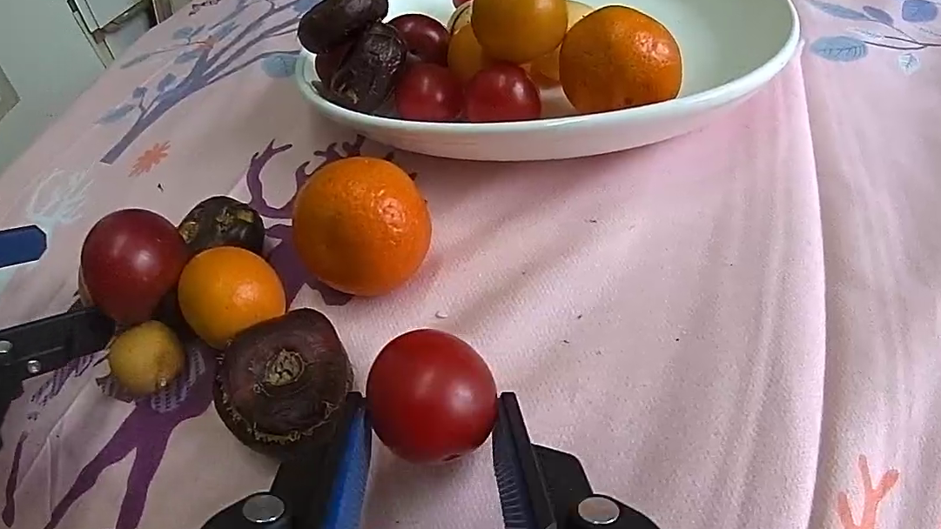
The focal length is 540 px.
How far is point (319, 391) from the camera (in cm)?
14.2
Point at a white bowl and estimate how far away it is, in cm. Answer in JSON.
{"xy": [716, 98], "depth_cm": 15.2}
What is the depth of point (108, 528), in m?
0.143
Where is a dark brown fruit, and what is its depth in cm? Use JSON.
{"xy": [283, 381], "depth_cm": 14.3}
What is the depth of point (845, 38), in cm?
21.2
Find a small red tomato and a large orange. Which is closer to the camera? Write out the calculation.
Small red tomato: pixel (431, 395), depth ~ 10.9 cm
Large orange: pixel (360, 224), depth ~ 15.6 cm
Compare the depths: 10.9 < 15.6
Answer: small red tomato
